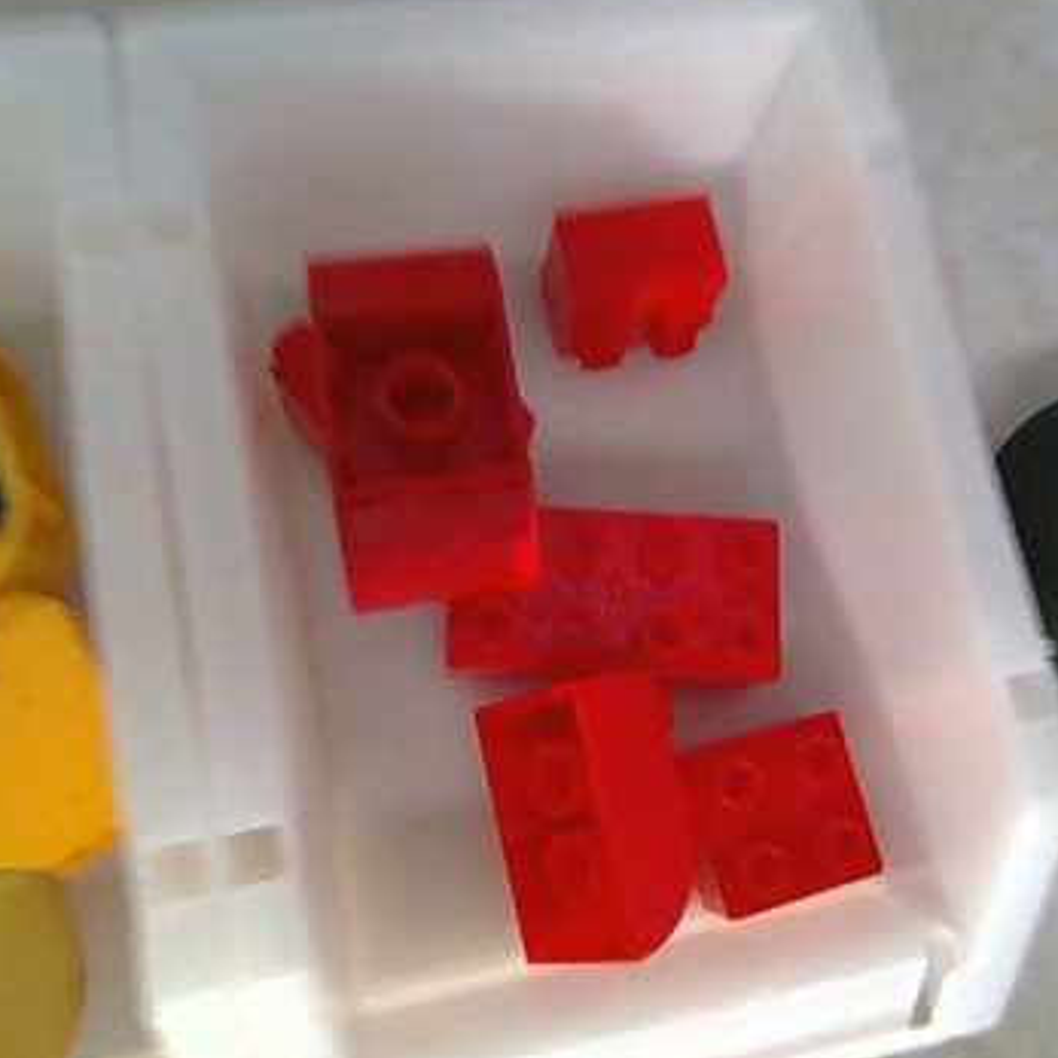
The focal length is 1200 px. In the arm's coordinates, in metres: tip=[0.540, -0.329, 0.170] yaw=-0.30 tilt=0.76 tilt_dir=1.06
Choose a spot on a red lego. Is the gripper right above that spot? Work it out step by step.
Red lego: pixel (577, 754)
Going straight down, the gripper lands at: (486, 888)
Error right in the image ≈ 0.013 m
Error up in the image ≈ 0.023 m
Image right, in the arm's axes = (cos(yaw), sin(yaw)) = (cos(-0.30), sin(-0.30)) = (0.955, -0.296)
Image up, in the arm's axes = (-sin(yaw), cos(yaw)) = (0.296, 0.955)
Move = error right × image right + error up × image up = 0.013 × (0.955, -0.296) + 0.023 × (0.296, 0.955) = (0.019, 0.018) m
Target = tip + move = (0.540, -0.329) + (0.019, 0.018) = (0.559, -0.311) m
Length of the move = √(0.019² + 0.018²) = 0.026 m
Lined up (within 0.02 m)? 0.026 ≥ 0.02, so no
